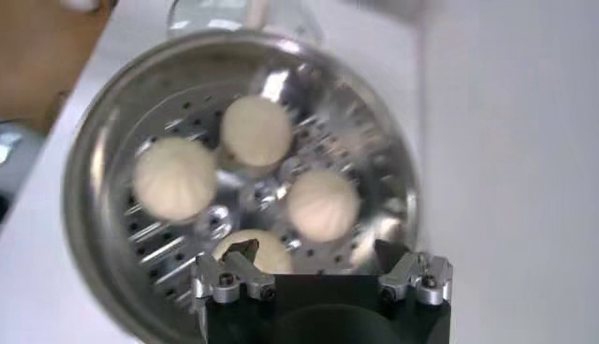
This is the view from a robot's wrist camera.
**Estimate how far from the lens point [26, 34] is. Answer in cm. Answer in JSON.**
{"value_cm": 117}

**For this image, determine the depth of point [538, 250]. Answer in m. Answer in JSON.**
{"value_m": 0.35}

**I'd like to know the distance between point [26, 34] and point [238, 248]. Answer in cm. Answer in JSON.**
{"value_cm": 152}

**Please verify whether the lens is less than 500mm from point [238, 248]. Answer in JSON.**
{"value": true}

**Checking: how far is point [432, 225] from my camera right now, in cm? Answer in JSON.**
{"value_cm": 53}

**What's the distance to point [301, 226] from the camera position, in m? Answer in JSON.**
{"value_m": 0.30}

